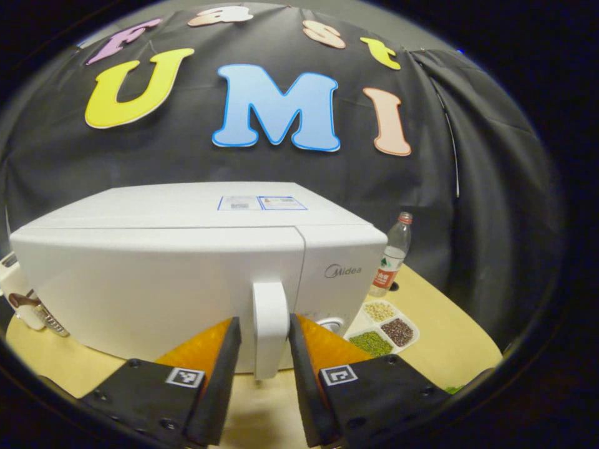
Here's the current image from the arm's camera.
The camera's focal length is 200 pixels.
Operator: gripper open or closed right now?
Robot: Partly open, fingers around the handle
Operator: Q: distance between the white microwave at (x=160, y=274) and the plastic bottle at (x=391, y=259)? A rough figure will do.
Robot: 0.43 meters
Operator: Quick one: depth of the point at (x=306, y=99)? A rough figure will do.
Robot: 0.48 meters
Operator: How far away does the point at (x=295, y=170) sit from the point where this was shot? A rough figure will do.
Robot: 0.52 meters
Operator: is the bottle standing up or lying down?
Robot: Standing upright
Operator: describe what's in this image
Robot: A two-fingered gripper is at the handle of a white Midea microwave on a light yellow table, with a plastic bottle and a sectioned tray of beans or grains to the right and colorful letters on a black curtain behind.
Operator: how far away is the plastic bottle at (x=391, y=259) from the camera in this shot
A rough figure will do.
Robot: 0.41 meters
